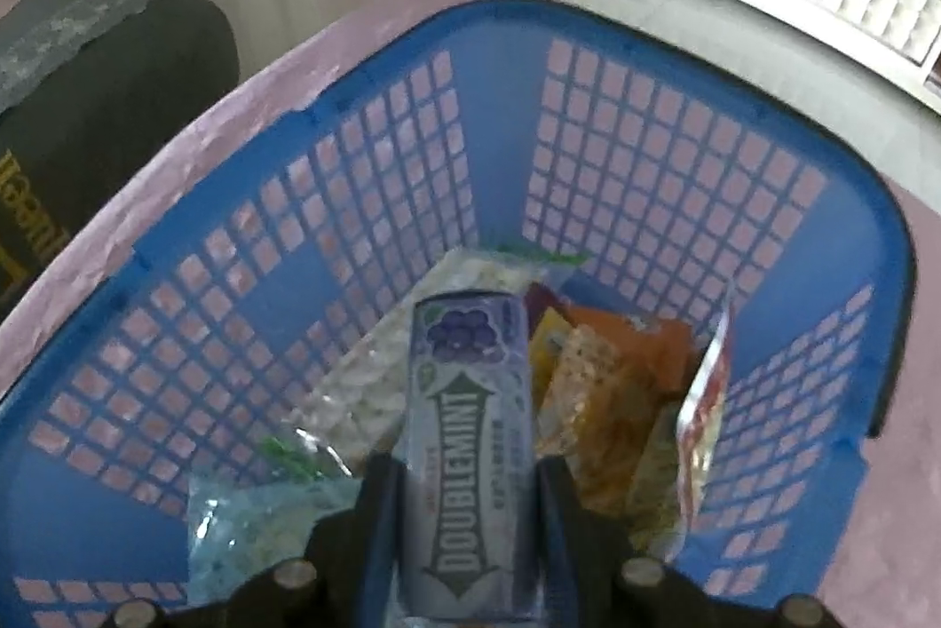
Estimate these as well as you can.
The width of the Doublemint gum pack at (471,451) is 2.9 cm.
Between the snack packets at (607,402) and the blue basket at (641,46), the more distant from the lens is the snack packets.
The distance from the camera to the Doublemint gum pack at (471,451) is 11.6 cm.
